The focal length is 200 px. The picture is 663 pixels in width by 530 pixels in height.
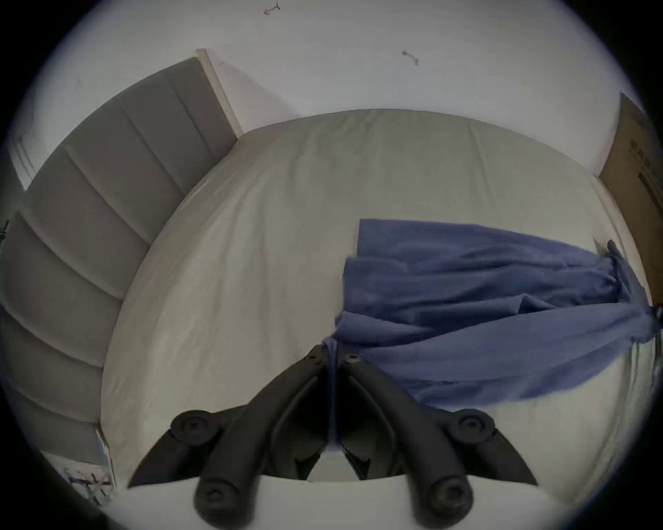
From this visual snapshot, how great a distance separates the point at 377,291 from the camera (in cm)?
16.8

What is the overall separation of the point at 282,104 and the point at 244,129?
0.594ft

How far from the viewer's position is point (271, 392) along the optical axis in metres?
0.06

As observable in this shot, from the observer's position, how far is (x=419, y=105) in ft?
1.28

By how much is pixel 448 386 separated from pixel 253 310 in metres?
0.19

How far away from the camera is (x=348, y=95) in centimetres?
42.2

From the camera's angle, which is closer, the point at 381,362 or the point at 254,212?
the point at 381,362

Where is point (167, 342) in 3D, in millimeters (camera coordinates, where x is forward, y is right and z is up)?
(185, -215, -100)

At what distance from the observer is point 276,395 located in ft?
0.21

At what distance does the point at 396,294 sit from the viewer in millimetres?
163

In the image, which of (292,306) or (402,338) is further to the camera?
(292,306)

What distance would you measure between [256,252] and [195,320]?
0.371 feet

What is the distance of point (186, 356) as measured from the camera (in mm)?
172

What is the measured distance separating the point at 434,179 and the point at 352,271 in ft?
0.60

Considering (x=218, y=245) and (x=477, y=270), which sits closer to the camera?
(x=477, y=270)

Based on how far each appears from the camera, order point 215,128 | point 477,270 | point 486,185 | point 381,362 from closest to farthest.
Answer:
point 381,362, point 477,270, point 486,185, point 215,128

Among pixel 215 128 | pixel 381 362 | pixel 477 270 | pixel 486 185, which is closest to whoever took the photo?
pixel 381 362

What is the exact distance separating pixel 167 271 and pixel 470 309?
1.339 ft

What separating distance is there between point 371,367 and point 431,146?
1.205 feet

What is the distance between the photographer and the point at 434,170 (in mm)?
244

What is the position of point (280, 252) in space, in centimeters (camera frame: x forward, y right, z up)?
(21.7, -5.8, 1.5)

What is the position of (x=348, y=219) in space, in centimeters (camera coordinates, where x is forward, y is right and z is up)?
(22.2, 1.9, 5.4)

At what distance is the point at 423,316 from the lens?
5.87 inches
